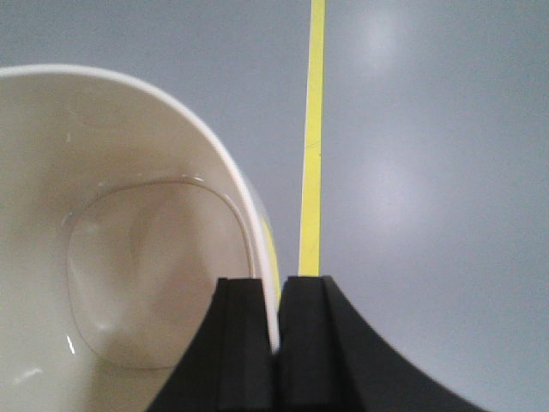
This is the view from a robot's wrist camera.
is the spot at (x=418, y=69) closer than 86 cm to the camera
no

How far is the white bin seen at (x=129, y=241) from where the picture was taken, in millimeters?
Close to 238 mm.

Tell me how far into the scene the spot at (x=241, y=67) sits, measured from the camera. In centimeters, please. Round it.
I'd estimate 162 cm.

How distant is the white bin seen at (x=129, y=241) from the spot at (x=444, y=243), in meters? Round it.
It's about 1.06 m.

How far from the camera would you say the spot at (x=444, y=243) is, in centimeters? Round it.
That's 115 cm.

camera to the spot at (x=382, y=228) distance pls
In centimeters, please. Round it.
116 cm.

